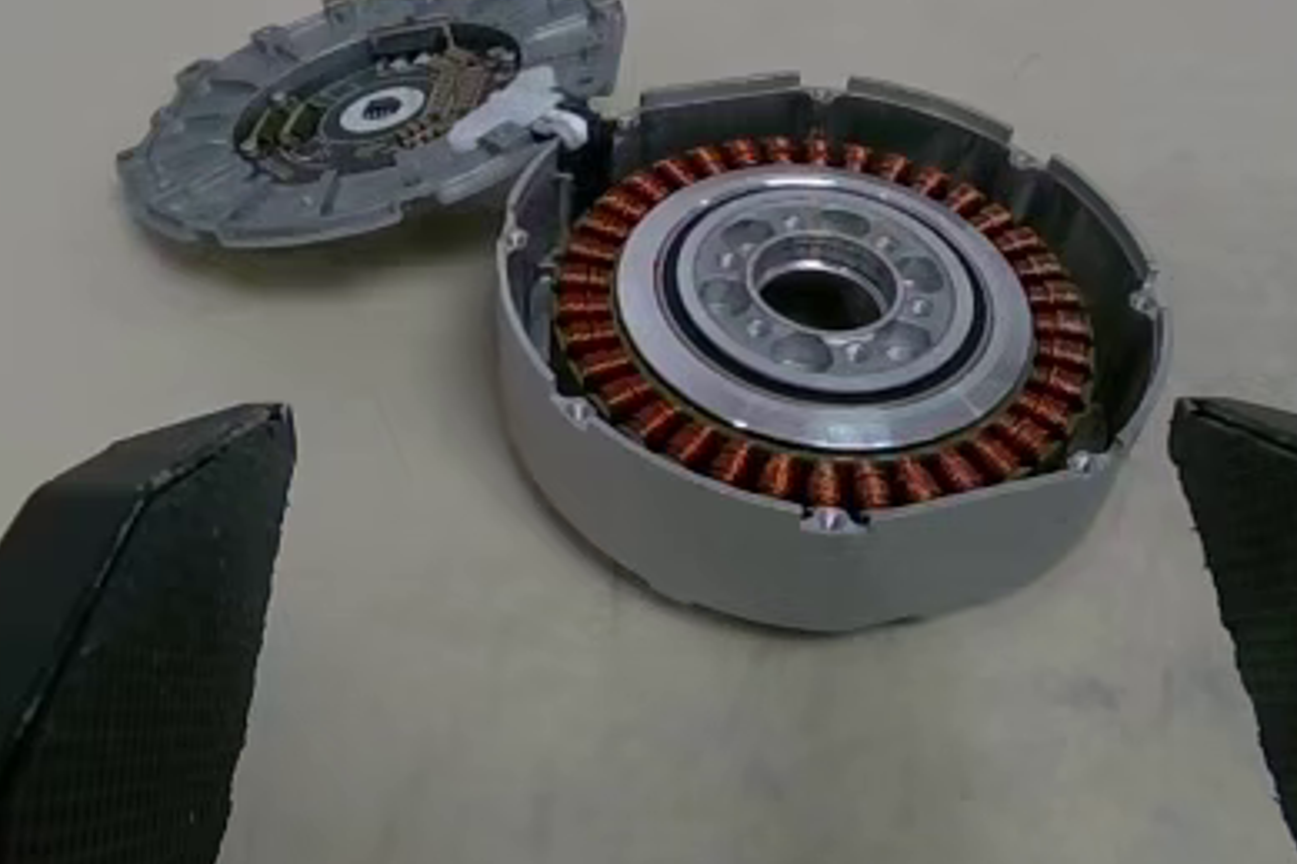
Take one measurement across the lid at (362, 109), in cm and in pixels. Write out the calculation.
Real size ≈ 8.9 cm
Endpoints: (124, 189), (620, 24)
Apparent size = sqrt((620 - 124)^2 + (189 - 24)^2) = 523 px
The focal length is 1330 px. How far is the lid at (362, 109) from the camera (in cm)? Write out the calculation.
Depth = focal length * real size / apparent size = 1330 * 8.9 / 523 = 22.6 cm
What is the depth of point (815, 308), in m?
0.20
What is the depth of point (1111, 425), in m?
0.18
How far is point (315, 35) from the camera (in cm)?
25.8
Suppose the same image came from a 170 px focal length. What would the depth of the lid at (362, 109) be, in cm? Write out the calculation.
Depth = focal length * real size / apparent size = 170 * 8.9 / 523 = 2.9 cm
